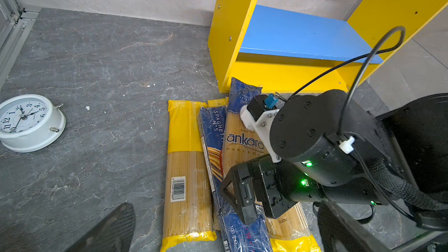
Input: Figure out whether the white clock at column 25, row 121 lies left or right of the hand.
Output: Left.
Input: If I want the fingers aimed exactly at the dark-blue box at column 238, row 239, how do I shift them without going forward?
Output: 1.9 cm to the right; 20.6 cm down.
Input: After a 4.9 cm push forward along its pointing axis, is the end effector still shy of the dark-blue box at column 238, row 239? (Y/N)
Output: Y.
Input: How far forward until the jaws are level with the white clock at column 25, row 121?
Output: 21.2 cm.
